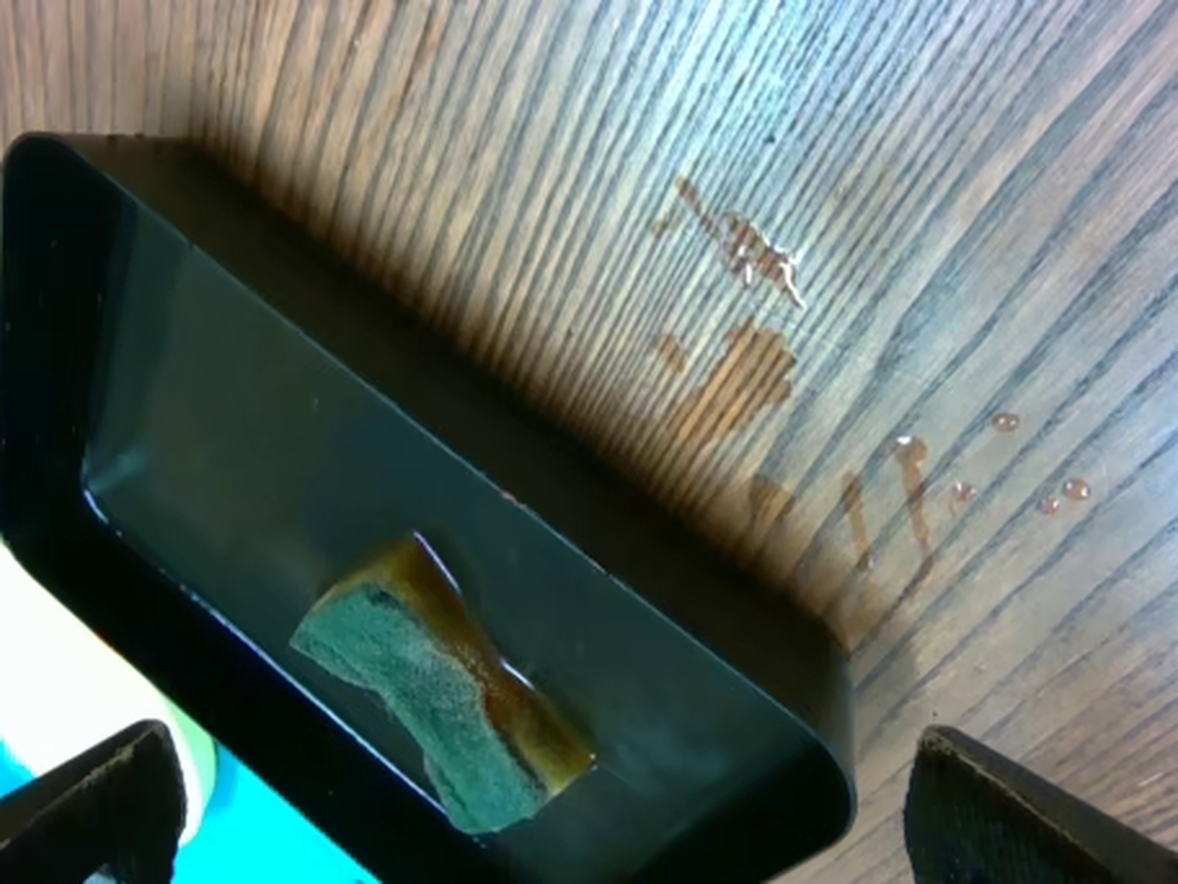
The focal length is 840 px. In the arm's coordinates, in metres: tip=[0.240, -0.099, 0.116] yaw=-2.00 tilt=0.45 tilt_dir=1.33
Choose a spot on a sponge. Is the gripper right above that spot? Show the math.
Sponge: pixel (388, 634)
Where the gripper would land: (775, 376)
Error right in the picture ≈ -0.099 m
Error up in the picture ≈ -0.094 m
Picture right, in the arm's axes = (cos(yaw), sin(yaw)) = (cos(-2.00), sin(-2.00)) = (-0.416, -0.909)
Picture up, in the arm's axes = (-sin(yaw), cos(yaw)) = (0.909, -0.416)
Move = error right × picture right + error up × picture up = -0.099 × (-0.416, -0.909) + (-0.094) × (0.909, -0.416) = (-0.044, 0.129) m
Target = tip + move = (0.240, -0.099) + (-0.044, 0.129) = (0.196, 0.030) m
Distance to move = √((-0.044)² + 0.129²) = 0.136 m
Lined up (within 0.02 m)? 0.136 ≥ 0.02, so no
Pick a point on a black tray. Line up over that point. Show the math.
Black tray: pixel (246, 425)
Where the gripper would land: (775, 376)
Error right in the picture ≈ -0.165 m
Error up in the picture ≈ -0.047 m
Picture right, in the arm's axes = (cos(yaw), sin(yaw)) = (cos(-2.00), sin(-2.00)) = (-0.416, -0.909)
Picture up, in the arm's axes = (-sin(yaw), cos(yaw)) = (0.909, -0.416)
Move = error right × picture right + error up × picture up = -0.165 × (-0.416, -0.909) + (-0.047) × (0.909, -0.416) = (0.026, 0.170) m
Target = tip + move = (0.240, -0.099) + (0.026, 0.170) = (0.266, 0.071) m
Distance to move = √(0.026² + 0.170²) = 0.172 m
Lined up before the move (within 0.02 m)? 0.172 ≥ 0.02, so no
